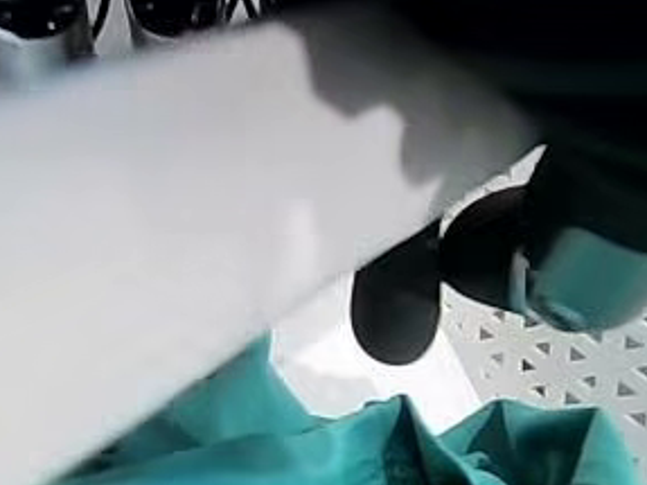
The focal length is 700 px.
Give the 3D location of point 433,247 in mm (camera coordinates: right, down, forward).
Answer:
(21, 1, 139)

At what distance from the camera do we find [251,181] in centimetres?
6.7

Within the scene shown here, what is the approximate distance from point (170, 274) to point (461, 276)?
84 millimetres

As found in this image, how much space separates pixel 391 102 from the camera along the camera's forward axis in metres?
0.079

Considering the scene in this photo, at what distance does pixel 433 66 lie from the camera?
82 millimetres

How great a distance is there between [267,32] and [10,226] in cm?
3.2

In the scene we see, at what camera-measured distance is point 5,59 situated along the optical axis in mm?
112

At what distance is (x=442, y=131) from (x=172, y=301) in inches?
1.59

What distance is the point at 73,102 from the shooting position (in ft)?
0.185

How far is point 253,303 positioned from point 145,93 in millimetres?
22

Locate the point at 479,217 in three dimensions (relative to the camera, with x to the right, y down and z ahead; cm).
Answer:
(2.8, -0.5, 13.1)

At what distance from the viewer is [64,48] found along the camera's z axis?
11.2 cm

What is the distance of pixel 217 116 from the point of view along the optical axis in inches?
2.54

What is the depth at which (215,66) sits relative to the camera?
2.55 inches

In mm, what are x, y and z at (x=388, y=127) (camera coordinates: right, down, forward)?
(7, -13, 80)

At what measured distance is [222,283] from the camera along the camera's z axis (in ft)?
0.217

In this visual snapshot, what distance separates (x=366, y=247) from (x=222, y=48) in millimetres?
28
